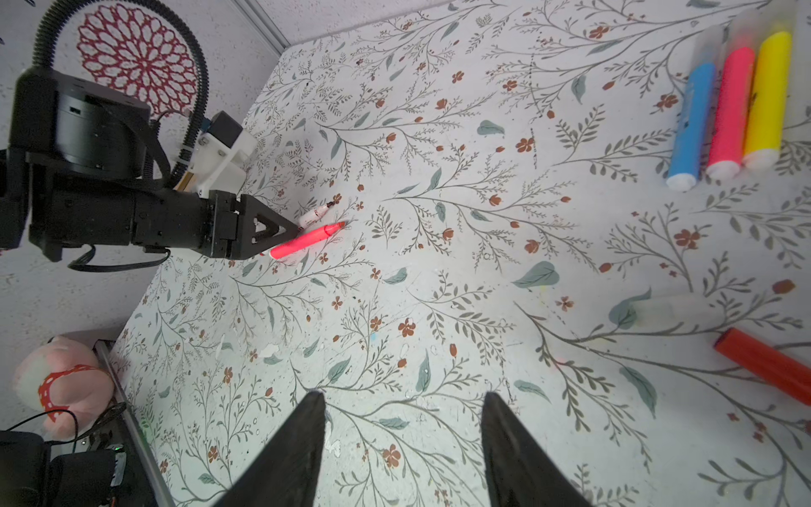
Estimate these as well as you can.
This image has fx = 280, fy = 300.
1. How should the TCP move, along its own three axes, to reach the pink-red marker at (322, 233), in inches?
left 3.8, down 2.3 and forward 10.4
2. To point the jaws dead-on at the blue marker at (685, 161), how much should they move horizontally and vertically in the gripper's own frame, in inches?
right 7.9 and up 1.9
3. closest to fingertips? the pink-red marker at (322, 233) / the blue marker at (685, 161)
blue marker
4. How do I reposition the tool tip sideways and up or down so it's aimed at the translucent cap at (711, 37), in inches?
right 10.1 and up 5.0
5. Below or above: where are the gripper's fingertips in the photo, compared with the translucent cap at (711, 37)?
below
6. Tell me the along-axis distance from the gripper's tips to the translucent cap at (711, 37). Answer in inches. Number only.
8.5
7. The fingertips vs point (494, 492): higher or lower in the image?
higher
